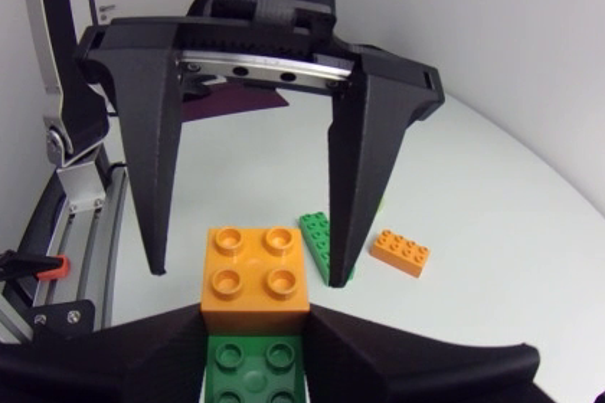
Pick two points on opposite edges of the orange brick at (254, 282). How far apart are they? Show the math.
Actual span ≈ 3.6 cm
Endpoints: (254, 229), (254, 333)
Span in the image = 333 − 229 = 104 px
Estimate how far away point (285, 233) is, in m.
0.11
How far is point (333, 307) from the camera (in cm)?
31.5
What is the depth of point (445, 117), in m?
0.68
